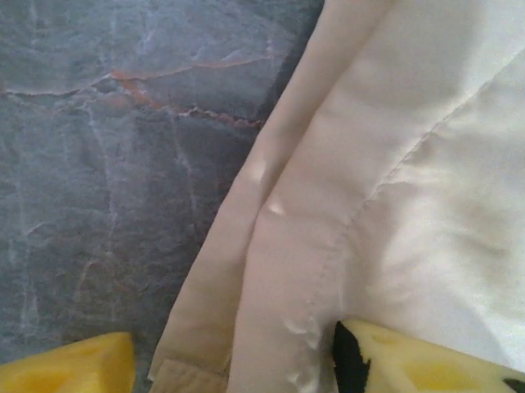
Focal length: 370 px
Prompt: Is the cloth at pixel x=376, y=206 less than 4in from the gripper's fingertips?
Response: yep

